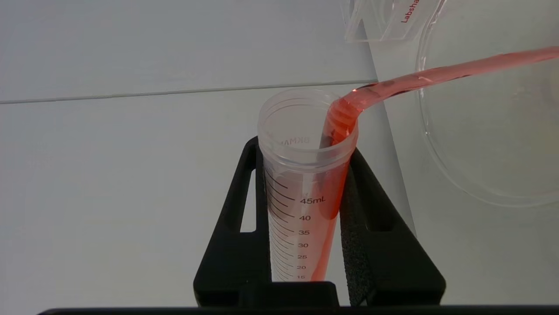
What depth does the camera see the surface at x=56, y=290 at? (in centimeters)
34.6
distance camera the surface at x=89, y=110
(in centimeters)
41.5
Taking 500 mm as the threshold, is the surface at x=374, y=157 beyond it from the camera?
No.
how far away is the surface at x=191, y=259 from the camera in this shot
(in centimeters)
34.3
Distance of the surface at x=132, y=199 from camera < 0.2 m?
No.
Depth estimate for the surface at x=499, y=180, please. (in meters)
0.224
